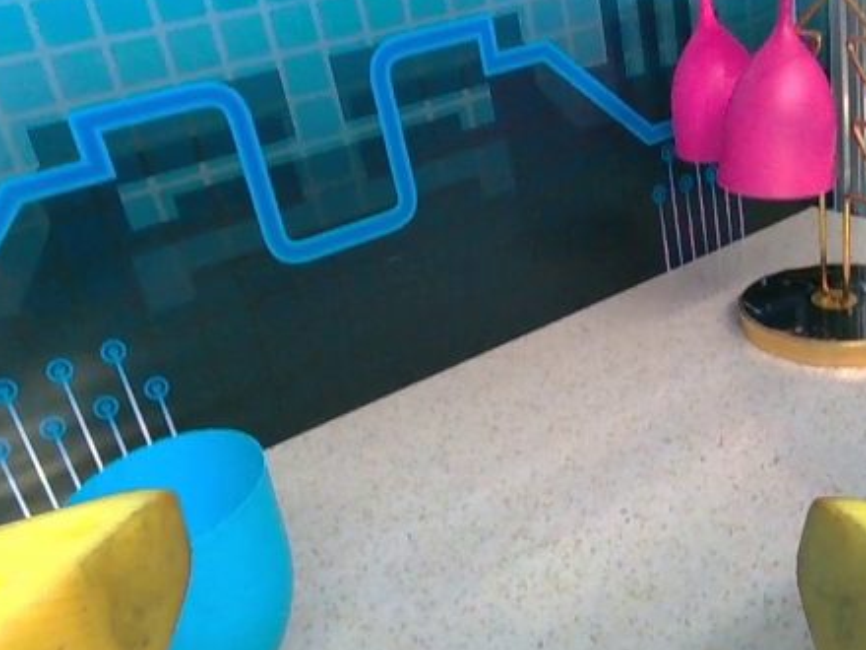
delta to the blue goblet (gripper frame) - left: 9.6 cm, down: 17.6 cm, forward: 12.7 cm
